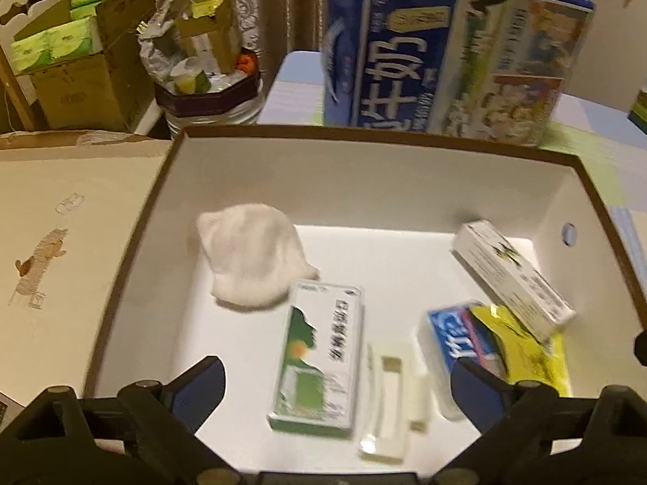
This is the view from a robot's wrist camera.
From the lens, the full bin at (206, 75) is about 94 centimeters away.
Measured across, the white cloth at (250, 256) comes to 8 centimeters.
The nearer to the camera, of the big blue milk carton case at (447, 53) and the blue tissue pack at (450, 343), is the blue tissue pack.
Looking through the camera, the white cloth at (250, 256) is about 32 centimeters away.
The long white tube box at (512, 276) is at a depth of 32 centimeters.
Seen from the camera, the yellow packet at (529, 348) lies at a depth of 29 centimeters.
